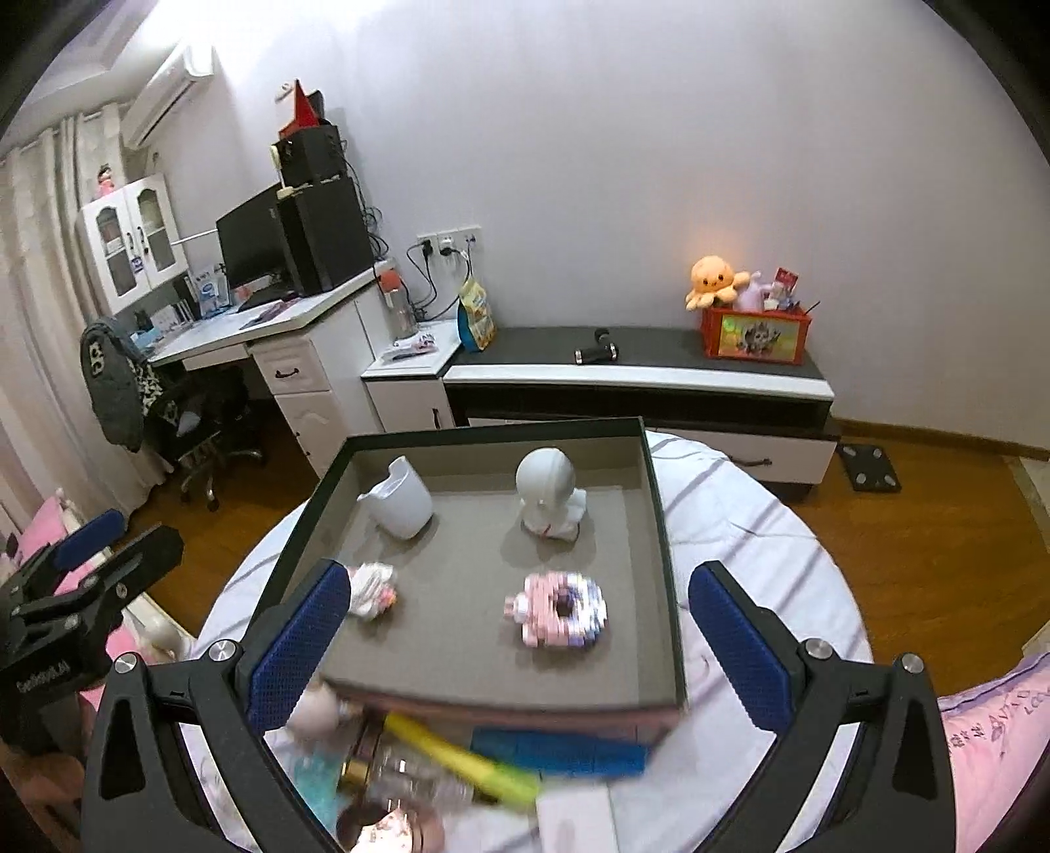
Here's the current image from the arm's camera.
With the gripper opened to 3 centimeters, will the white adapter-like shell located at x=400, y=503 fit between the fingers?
No.

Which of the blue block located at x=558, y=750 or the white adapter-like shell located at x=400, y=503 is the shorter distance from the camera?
The blue block.

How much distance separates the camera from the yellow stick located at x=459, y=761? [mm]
173 millimeters.

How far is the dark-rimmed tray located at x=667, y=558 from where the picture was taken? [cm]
22.3 centimeters.

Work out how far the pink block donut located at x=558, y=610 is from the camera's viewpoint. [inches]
9.5 inches.

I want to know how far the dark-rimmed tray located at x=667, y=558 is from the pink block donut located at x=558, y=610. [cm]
7.5 centimeters.

